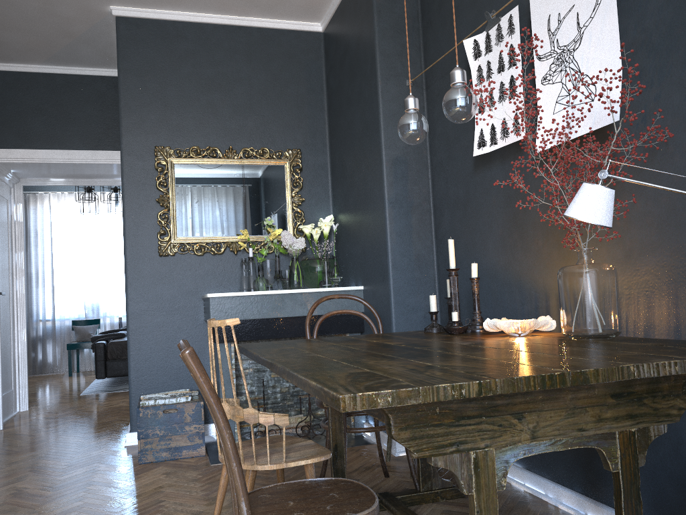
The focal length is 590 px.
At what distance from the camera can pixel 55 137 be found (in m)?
5.04

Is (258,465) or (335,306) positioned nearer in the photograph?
(258,465)

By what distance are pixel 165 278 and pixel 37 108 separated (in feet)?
7.02

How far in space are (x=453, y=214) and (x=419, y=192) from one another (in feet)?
1.02

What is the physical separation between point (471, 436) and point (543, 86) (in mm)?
1562

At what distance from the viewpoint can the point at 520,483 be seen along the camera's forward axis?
2692mm

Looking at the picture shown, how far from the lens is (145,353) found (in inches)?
160

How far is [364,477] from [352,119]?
7.43 ft

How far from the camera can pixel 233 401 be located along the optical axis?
7.46ft

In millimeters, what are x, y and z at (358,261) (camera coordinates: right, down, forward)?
(101, -39, 3966)

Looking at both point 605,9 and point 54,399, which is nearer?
point 605,9

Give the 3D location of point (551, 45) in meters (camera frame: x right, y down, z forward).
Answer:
(0.80, -0.84, 2.26)

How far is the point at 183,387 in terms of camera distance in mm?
4105

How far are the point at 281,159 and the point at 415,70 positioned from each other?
128cm

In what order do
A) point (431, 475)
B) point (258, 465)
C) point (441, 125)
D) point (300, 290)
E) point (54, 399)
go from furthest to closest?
point (54, 399) > point (300, 290) > point (441, 125) > point (431, 475) > point (258, 465)

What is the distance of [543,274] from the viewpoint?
8.27 feet

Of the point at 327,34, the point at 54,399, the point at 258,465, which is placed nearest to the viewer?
the point at 258,465

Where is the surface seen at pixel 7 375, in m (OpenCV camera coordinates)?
(-3.01, 0.97, 5.32)

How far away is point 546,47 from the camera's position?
229 cm

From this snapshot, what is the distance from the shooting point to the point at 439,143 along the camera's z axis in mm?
3408

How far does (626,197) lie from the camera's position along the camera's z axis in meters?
2.06

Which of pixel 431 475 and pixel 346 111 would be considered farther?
pixel 346 111

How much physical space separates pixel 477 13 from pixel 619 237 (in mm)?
1575
